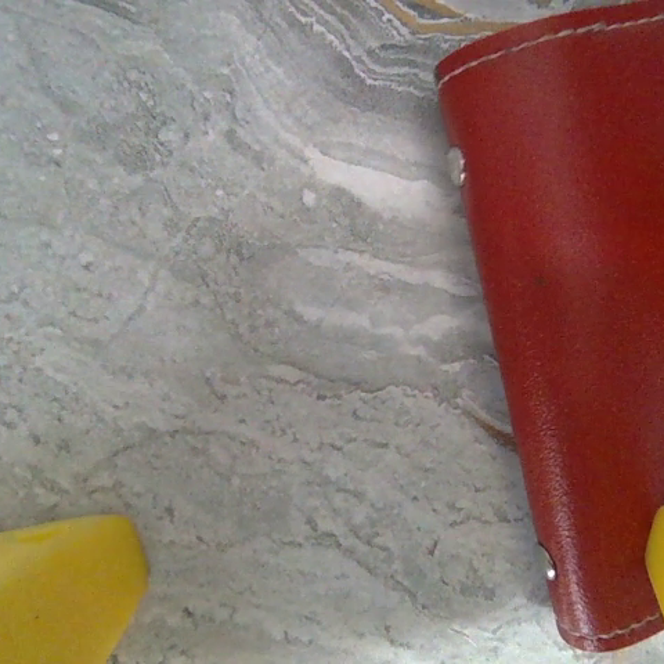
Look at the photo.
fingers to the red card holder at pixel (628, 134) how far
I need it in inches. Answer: 3.0
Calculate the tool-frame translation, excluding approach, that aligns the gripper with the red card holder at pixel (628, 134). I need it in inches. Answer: right by 1.4, then up by 2.5
